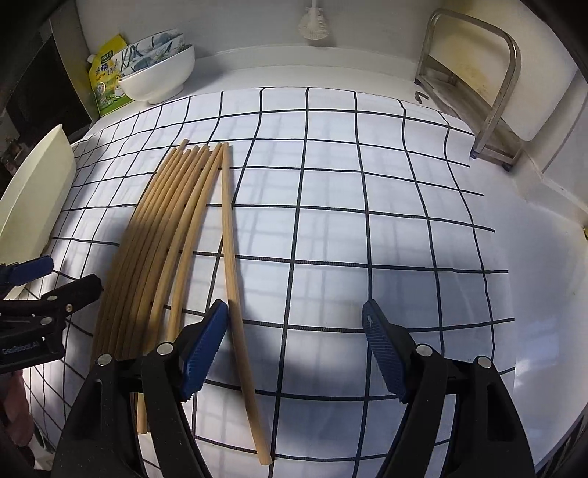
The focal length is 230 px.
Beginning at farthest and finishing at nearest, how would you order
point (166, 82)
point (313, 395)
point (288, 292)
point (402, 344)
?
point (166, 82), point (288, 292), point (313, 395), point (402, 344)

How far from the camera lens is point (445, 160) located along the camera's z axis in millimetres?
175

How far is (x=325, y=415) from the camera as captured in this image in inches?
3.77

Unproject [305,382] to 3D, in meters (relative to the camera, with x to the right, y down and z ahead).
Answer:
(0.005, 0.070, 0.105)

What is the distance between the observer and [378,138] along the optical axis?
0.183m

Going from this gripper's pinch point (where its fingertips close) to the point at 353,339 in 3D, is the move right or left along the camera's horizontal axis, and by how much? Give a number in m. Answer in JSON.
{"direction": "right", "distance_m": 0.030}

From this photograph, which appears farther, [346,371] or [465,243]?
[465,243]

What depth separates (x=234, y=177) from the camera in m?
0.168

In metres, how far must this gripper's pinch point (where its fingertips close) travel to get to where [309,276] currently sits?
0.023

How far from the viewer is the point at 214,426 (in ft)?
0.302

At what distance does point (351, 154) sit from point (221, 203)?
114mm

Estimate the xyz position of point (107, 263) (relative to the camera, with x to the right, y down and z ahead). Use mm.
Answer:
(-155, 11, 138)

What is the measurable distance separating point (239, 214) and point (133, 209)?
0.104 metres

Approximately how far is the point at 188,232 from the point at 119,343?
93 millimetres

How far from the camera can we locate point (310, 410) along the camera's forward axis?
0.097 m

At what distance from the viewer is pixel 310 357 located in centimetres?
11.1

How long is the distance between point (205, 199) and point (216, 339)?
0.105m

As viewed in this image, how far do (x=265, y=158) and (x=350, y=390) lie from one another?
177 mm

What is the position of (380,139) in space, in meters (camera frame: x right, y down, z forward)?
(0.080, -0.104, 0.183)

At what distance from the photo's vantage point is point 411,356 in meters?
0.069

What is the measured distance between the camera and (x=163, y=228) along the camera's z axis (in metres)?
0.146

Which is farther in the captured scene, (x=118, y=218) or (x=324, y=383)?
(x=118, y=218)

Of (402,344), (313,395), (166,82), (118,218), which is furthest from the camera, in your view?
(166,82)

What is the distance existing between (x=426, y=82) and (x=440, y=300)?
1.148 ft

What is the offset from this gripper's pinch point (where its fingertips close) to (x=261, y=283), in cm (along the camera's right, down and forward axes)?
(-2.1, -1.7, 0.1)

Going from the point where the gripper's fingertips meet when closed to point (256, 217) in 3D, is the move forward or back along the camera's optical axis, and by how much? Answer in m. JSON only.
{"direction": "forward", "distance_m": 0.021}

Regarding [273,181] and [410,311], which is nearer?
[410,311]
